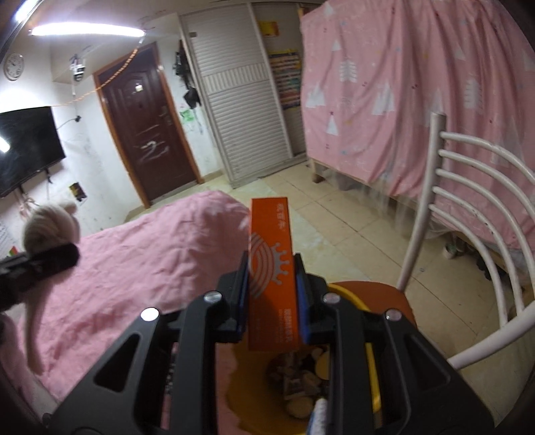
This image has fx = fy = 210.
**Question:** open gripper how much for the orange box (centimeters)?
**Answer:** 2.2 cm.

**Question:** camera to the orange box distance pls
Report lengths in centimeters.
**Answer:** 8.4 cm.

